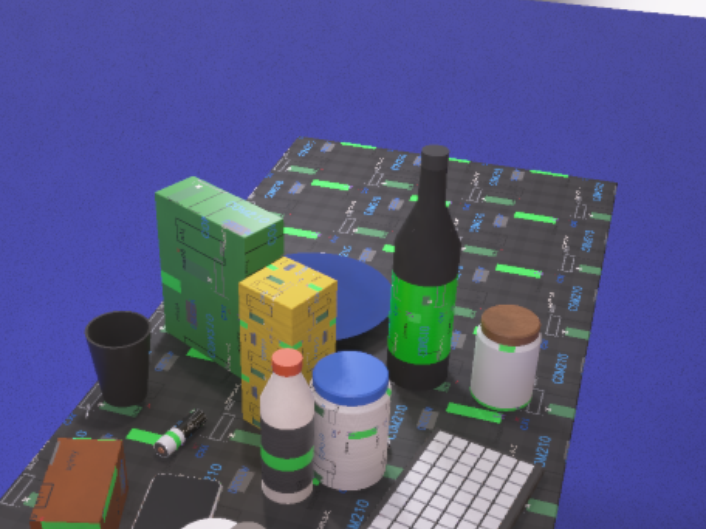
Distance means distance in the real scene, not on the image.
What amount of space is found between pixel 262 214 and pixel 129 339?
0.222 m

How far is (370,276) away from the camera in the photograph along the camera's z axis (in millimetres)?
1427

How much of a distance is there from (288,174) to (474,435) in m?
0.699

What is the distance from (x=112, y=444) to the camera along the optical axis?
1.035 metres

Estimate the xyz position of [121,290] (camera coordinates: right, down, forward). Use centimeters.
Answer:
(-66.3, 7.3, 290.4)

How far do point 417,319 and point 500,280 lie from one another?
308 mm

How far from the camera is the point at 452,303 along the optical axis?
1202 mm

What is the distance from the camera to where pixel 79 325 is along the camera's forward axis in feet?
9.014

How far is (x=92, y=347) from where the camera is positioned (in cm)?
114.8

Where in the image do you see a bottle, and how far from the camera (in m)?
(287, 430), 1.020 m

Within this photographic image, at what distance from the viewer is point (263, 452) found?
3.453 ft

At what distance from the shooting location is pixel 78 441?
103.7 cm

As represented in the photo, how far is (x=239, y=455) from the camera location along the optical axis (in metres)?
1.134

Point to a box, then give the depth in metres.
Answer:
[284, 320], 1.064 metres

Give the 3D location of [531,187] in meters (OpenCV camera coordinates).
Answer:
(0.293, -0.126, 1.713)

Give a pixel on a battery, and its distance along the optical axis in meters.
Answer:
[180, 433], 1.133 meters
